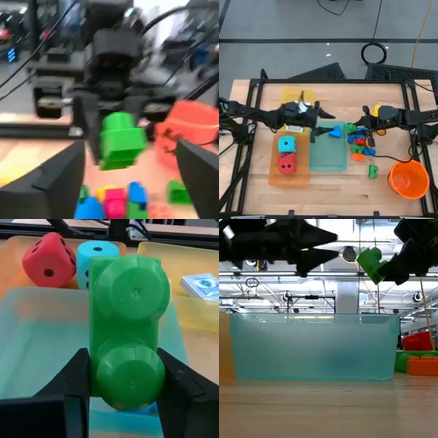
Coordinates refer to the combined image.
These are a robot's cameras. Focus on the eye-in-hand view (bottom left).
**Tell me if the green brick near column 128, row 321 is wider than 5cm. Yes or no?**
No

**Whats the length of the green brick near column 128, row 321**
5.7cm

